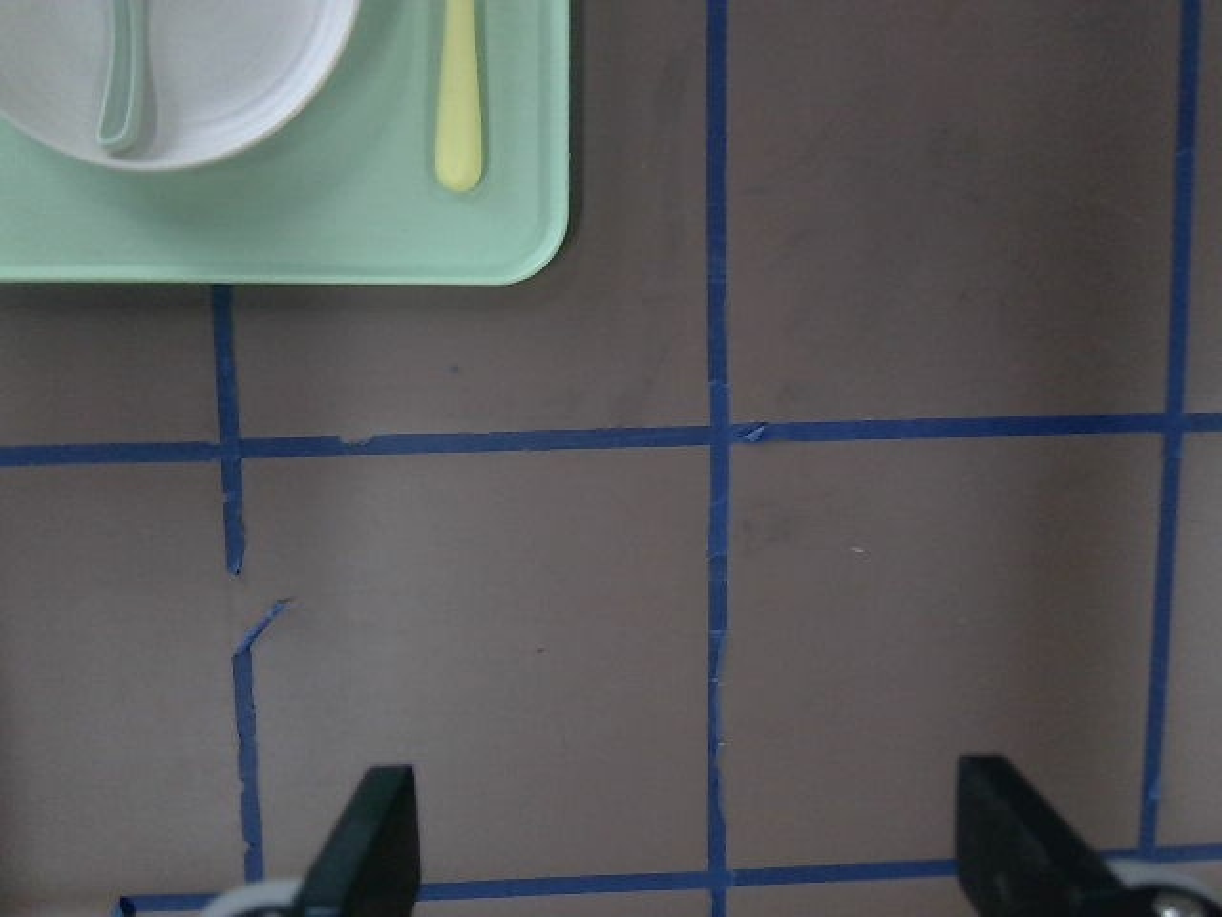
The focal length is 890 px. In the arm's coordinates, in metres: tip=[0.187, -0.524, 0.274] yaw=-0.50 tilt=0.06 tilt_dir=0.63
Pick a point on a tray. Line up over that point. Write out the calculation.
Tray: at (337, 201)
Going straight down, the gripper lands at: (629, 546)
Offset right in the picture ≈ -0.138 m
Offset up in the picture ≈ 0.174 m
Picture right, in the arm's axes = (cos(yaw), sin(yaw)) = (cos(-0.50), sin(-0.50)) = (0.878, -0.479)
Picture up, in the arm's axes = (-sin(yaw), cos(yaw)) = (0.479, 0.878)
Move = offset right * picture right + offset up * picture up = -0.138 * (0.878, -0.479) + 0.174 * (0.479, 0.878) = (-0.038, 0.219) m
New position = tip + move = (0.187, -0.524) + (-0.038, 0.219) = (0.149, -0.305) m
Distance to move = sqrt((-0.038)^2 + 0.219^2) = 0.222 m
Lined up already (within 0.02 m)? 0.222 >= 0.02, so no
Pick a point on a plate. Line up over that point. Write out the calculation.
Plate: at (235, 65)
Going straight down, the gripper lands at: (629, 546)
Offset right in the picture ≈ -0.182 m
Offset up in the picture ≈ 0.238 m
Picture right, in the arm's axes = (cos(yaw), sin(yaw)) = (cos(-0.50), sin(-0.50)) = (0.878, -0.479)
Picture up, in the arm's axes = (-sin(yaw), cos(yaw)) = (0.479, 0.878)
Move = offset right * picture right + offset up * picture up = -0.182 * (0.878, -0.479) + 0.238 * (0.479, 0.878) = (-0.046, 0.296) m
New position = tip + move = (0.187, -0.524) + (-0.046, 0.296) = (0.141, -0.228) m
Distance to move = sqrt((-0.046)^2 + 0.296^2) = 0.300 m
Lined up already (within 0.02 m)? 0.300 >= 0.02, so no
